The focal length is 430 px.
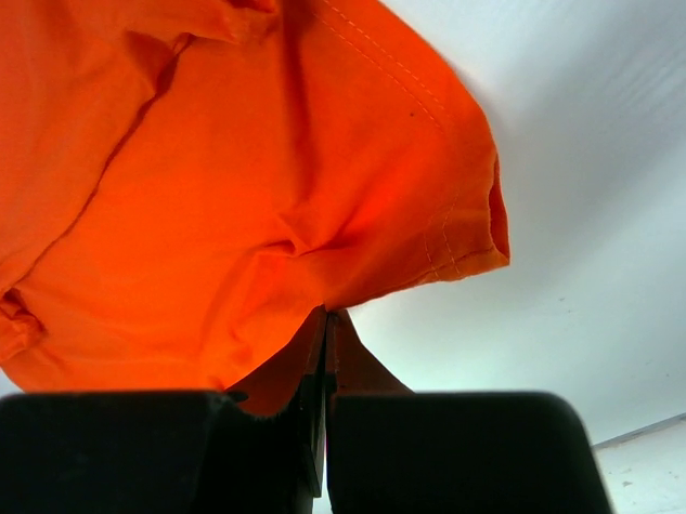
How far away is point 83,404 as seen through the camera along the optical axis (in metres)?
0.03

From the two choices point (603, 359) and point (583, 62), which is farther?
point (603, 359)

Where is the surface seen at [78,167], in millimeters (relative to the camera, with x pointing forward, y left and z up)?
(244, 151, 51)

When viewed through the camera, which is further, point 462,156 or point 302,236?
point 302,236

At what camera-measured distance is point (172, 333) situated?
0.33 meters

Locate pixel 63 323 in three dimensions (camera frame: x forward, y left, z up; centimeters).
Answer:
(37.6, 24.7, -5.8)

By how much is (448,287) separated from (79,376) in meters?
0.37

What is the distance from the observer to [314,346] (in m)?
0.10

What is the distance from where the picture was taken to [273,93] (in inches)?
7.31

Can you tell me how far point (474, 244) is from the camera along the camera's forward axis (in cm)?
17.4

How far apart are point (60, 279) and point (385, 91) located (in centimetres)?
29.8

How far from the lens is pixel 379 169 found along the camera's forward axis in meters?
0.19

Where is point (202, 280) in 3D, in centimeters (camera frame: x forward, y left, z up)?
(28.1, 9.2, -1.6)

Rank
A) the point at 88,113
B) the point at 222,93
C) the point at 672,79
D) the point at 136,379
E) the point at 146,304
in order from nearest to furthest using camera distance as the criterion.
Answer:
the point at 672,79 < the point at 222,93 < the point at 88,113 < the point at 146,304 < the point at 136,379

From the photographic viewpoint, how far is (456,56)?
0.531 ft

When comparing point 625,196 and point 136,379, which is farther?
point 136,379

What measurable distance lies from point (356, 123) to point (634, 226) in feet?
0.42

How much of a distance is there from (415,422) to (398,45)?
0.528 feet

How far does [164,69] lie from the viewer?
0.20 m

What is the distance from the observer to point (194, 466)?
0.099ft

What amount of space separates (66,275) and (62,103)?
154mm

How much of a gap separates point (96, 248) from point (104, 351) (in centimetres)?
13.1

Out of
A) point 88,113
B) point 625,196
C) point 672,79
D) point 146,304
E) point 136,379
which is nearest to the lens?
point 672,79
